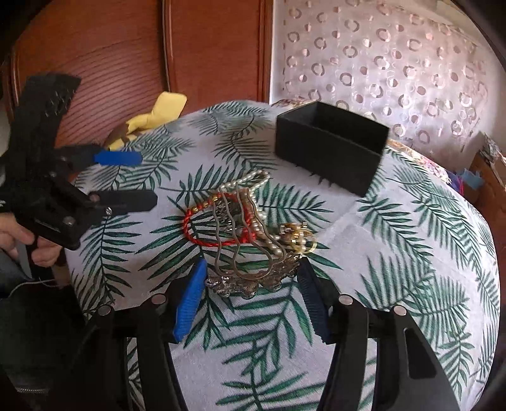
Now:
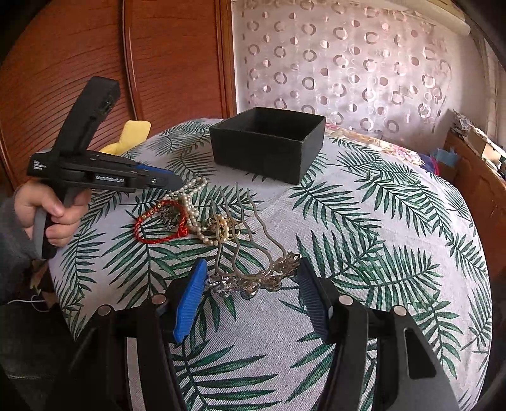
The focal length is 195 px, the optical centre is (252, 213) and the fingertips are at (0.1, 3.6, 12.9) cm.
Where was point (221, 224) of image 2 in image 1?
[295, 234]
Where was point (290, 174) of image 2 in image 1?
[361, 185]
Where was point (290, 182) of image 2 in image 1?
[357, 193]
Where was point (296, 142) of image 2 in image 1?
[374, 154]
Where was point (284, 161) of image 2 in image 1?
[357, 170]
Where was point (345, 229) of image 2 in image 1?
[406, 254]
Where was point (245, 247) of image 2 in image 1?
[320, 264]
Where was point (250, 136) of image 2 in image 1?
[324, 136]
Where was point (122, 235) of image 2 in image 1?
[165, 228]
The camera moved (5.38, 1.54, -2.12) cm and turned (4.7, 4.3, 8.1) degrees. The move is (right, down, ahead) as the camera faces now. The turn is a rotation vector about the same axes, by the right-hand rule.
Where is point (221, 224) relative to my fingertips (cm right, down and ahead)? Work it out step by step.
Match in image 1: (295, 234)
Lens distortion: small
Corrected for the turn = (295, 234) rotated by (-4.7, -4.3, -8.1) degrees = (284, 245)
Disparity in x = 284 − 221 = 63 px
Pixels from centre = 284 − 252 = 32 px
Depth = (focal length × move right − pixels from centre × move ahead) ÷ disparity = (195 × 5.38 − 32 × (-2.12)) ÷ 63 = (1049.1 − (-67.84)) ÷ 63 = 1116.94 ÷ 63 = 17.7 cm
Right of the camera = (x − centre x) × depth ÷ focal length = (221 − 252) × 17.7 ÷ 195 = -2.8 cm
Down from the camera = (y − centre y) × depth ÷ focal length = (224 − 213) × 17.7 ÷ 195 = 1.0 cm
Offset = (right, down, depth) − fingertips = (-2.8, 1.0, 17.7) − (0.1, 3.6, 12.9) = (-2.9, -2.6, 4.8) cm
Between the fingers? no
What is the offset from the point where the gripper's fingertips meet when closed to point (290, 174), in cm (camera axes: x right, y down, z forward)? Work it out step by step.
Match in image 1: (361, 185)
Lens distortion: too large to triangulate
Estimated depth ≈ 21.8 cm
Right of the camera ≈ 4.4 cm
Down from the camera ≈ -4.4 cm
Offset = (right, down, depth) − fingertips = (4.4, -4.4, 21.8) − (0.1, 3.6, 12.9) = (4.3, -8.0, 8.9) cm
Between the fingers? no
